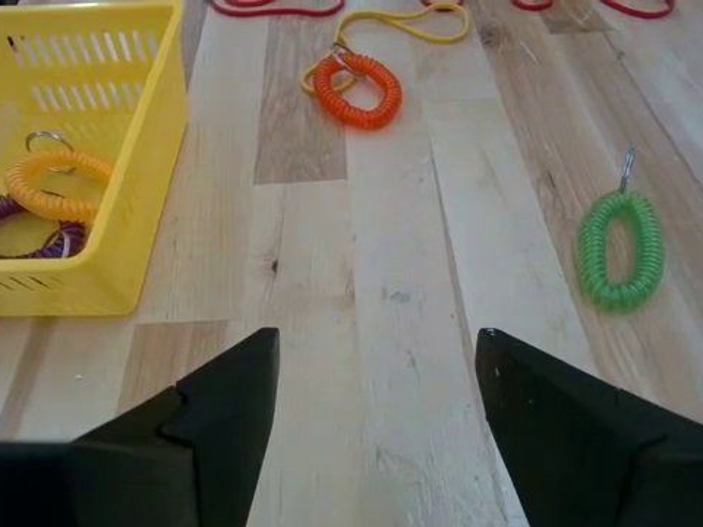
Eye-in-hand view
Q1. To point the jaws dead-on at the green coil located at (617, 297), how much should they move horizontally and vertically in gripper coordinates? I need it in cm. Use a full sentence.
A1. The sideways and vertical offset from the gripper's axis to the green coil located at (617, 297) is 10.1 cm to the right and 2.2 cm down.

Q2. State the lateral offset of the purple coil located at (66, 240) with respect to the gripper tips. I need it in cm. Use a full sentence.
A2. The lateral move that lines the hand up with the purple coil located at (66, 240) is 12.3 cm to the left.

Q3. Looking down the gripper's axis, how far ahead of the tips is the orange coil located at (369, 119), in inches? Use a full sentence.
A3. Only counting the approach direction, the orange coil located at (369, 119) is forward of the fingertip plane by 6.4 in.

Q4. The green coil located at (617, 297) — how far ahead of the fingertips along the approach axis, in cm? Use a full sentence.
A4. Projected onto the approach axis, the distance from the fingertips to the green coil located at (617, 297) comes to 7.4 cm.

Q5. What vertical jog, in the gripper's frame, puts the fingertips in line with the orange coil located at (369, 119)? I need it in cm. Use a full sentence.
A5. The TCP, moving up or down in the gripper frame to center on the orange coil located at (369, 119), needs to go 4.0 cm up.

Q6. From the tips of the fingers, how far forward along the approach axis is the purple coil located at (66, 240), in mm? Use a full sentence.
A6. The forward distance from the fingertips along the approach axis to the purple coil located at (66, 240) is 95 mm.

